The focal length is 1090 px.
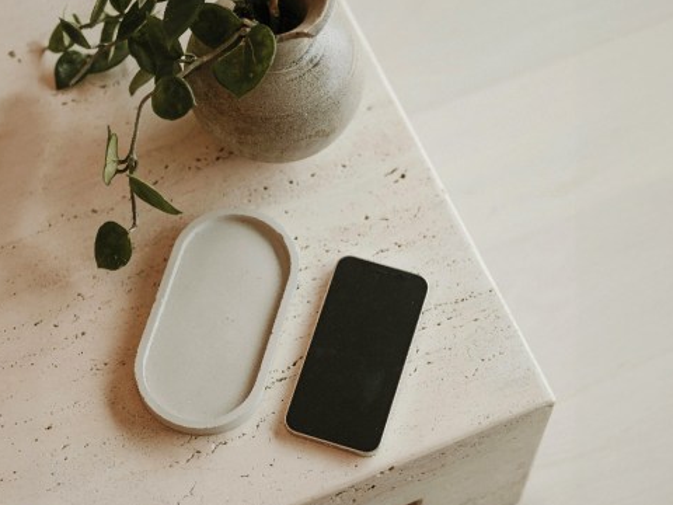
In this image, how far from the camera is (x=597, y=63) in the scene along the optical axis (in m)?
1.38

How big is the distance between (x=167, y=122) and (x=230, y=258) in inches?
6.3

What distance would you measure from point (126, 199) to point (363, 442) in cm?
31

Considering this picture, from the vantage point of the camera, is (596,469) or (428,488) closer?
(428,488)

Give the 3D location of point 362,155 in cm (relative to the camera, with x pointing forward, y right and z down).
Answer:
(100, 2, -9)

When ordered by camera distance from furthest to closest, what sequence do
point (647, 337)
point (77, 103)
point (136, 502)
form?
point (647, 337), point (77, 103), point (136, 502)

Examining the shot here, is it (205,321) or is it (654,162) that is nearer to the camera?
(205,321)

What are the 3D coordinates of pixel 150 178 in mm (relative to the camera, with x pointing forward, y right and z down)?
(993, -170, -68)

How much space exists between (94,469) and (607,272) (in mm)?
665

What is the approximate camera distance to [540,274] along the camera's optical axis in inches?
50.0

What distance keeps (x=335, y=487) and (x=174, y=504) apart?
0.13 meters

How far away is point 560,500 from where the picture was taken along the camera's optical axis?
1171 millimetres

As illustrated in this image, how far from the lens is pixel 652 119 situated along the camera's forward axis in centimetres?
135

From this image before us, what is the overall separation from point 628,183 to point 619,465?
0.34m

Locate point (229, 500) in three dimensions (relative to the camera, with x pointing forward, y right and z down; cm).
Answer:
(86, -8, 20)

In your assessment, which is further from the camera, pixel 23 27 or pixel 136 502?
pixel 23 27

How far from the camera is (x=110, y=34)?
991 millimetres

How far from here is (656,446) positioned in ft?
3.91

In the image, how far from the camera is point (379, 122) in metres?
1.01

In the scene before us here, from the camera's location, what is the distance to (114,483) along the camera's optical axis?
864 millimetres

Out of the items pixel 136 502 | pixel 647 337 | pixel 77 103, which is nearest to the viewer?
pixel 136 502

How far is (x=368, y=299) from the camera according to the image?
0.93 meters

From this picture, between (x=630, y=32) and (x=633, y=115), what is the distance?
4.8 inches
